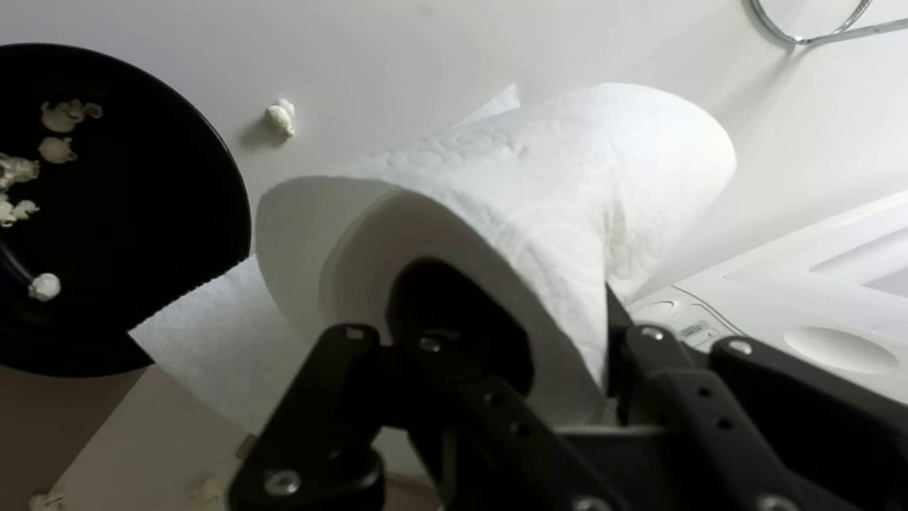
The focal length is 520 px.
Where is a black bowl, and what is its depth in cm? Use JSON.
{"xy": [137, 231], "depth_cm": 33.3}
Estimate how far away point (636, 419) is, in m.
0.11
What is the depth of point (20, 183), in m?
0.31
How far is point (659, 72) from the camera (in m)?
0.39
